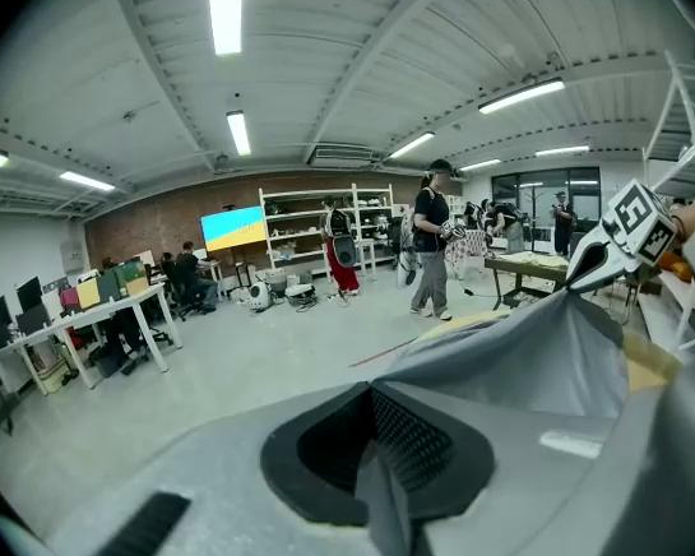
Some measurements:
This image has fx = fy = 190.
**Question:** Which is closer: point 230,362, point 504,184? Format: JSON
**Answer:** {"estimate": "point 230,362"}

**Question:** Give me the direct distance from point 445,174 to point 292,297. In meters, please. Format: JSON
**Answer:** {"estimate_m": 2.40}

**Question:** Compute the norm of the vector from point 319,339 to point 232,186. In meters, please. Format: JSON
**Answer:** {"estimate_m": 3.98}

